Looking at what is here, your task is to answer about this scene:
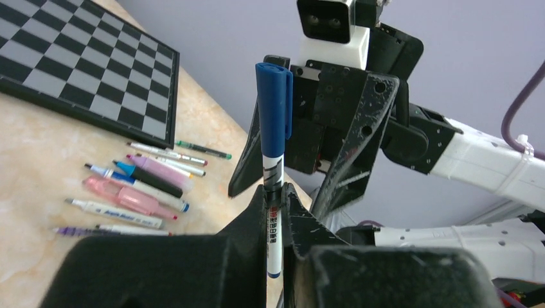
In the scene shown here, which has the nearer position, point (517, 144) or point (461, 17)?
point (517, 144)

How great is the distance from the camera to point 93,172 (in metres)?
0.34

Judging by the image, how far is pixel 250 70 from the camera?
67.2 cm

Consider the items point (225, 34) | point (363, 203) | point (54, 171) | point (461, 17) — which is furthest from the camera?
point (363, 203)

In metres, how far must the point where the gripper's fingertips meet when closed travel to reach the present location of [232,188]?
0.07

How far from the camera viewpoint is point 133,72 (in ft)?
1.59

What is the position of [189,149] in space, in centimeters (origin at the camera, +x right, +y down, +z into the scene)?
(-15.5, -0.7, 49.4)

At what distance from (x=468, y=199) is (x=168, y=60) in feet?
2.44

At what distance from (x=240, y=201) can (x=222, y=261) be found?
478 mm

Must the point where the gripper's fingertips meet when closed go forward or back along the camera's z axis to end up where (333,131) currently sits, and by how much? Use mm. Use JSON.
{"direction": "forward", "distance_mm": 94}

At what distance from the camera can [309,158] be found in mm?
252

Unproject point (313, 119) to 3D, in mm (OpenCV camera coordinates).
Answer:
(31, -30, 238)

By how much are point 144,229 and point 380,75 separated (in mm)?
313

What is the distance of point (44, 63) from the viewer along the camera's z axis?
1.216 ft

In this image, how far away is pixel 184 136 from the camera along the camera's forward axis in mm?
505

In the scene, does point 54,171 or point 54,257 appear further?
point 54,171

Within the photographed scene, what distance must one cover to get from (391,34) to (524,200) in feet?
0.76

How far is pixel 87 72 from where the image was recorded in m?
0.41

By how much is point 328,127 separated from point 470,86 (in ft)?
1.56

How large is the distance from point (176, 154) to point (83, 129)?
13.0cm

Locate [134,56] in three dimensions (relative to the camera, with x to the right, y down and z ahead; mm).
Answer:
(-267, -183, 517)

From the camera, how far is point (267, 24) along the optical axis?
0.62m

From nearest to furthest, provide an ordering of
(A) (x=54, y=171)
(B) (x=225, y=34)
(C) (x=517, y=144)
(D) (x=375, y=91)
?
(D) (x=375, y=91), (C) (x=517, y=144), (A) (x=54, y=171), (B) (x=225, y=34)

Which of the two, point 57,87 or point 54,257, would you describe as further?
point 57,87

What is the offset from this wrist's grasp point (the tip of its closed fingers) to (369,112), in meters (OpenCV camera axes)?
(0.067, -0.049, 0.051)

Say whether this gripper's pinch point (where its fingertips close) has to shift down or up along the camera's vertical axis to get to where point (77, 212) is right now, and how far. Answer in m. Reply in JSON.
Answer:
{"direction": "down", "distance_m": 0.045}

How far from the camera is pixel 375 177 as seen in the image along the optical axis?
2.253ft
